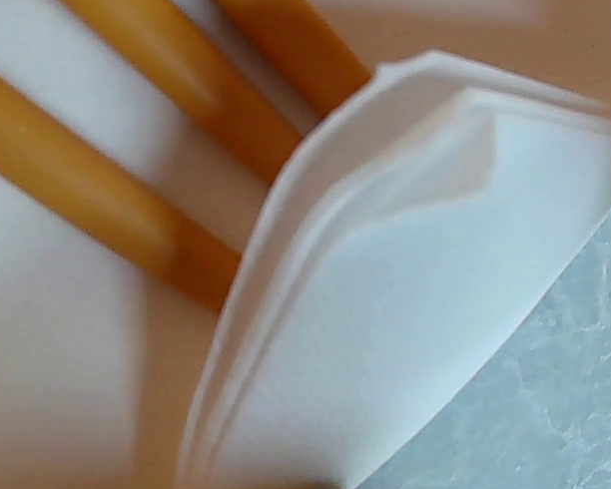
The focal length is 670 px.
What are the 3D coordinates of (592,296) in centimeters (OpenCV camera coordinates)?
(5.2, 1.0, 11.4)

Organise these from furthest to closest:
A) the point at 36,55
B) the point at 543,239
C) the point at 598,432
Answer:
1. the point at 598,432
2. the point at 543,239
3. the point at 36,55

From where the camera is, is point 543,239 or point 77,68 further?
point 543,239

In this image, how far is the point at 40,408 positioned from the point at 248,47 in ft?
0.171

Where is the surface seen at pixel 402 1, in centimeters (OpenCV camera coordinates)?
(1.3, -3.3, 8.8)

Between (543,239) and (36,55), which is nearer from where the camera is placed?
(36,55)

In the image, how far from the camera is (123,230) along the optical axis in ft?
0.248

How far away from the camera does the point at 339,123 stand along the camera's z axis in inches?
3.25

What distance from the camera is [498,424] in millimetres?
109

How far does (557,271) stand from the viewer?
0.108m

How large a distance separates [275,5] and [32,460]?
0.065 meters

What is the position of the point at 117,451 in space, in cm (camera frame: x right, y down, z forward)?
(-2.4, 2.7, 8.2)

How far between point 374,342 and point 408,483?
29mm

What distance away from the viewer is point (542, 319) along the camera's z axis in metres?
0.109

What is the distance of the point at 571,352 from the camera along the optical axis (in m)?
0.114

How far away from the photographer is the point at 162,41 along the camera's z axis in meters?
0.073

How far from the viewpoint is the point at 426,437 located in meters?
0.103

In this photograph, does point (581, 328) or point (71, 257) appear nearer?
point (71, 257)

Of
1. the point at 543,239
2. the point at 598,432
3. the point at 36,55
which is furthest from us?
the point at 598,432

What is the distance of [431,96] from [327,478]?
0.056 m

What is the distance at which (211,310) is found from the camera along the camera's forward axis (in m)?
0.083

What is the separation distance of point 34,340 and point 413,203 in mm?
51

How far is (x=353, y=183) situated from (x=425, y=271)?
0.057ft
